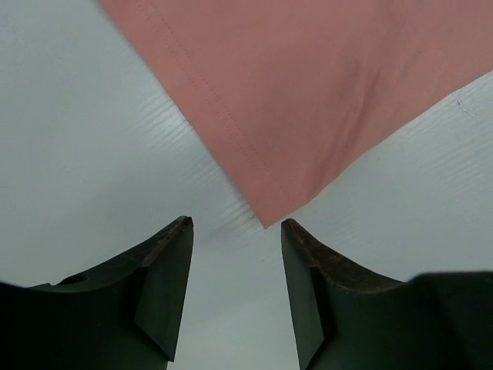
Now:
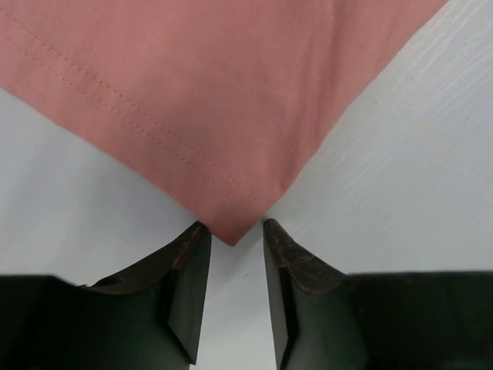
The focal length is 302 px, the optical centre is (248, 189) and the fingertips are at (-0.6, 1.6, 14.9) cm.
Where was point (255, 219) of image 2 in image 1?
[284, 215]
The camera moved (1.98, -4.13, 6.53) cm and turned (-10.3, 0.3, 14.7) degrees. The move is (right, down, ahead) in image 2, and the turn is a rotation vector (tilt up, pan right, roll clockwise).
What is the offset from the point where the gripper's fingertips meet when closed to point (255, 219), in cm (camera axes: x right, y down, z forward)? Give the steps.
In image 1: (284, 215)
Lens distortion: small
Corrected for the turn = (284, 215) rotated by (10.3, -0.3, -14.7) degrees = (281, 151)
Disparity in y = 151 - 219 = -68 px
Pixels from centre = 151 - 189 = -38 px
Depth = (focal length × move down - pixels from centre × move ahead) / disparity = (302 × (-4.13) - (-38) × 6.53) / (-68) = (-1247.26 - (-248.14)) / (-68) = -999.12 / (-68) = 14.7 cm
Right of the camera = (x - centre x) × depth / focal length = (255 - 248) × 14.7 / 302 = 0.3 cm
Down from the camera = (y - centre y) × depth / focal length = (219 - 189) × 14.7 / 302 = 1.5 cm
From the fingertips = (right, down, depth) - fingertips = (0.3, 1.5, 14.7) - (-0.6, 1.6, 14.9) = (0.9, -0.1, -0.2) cm
Would the fingertips close on that exact spot? yes
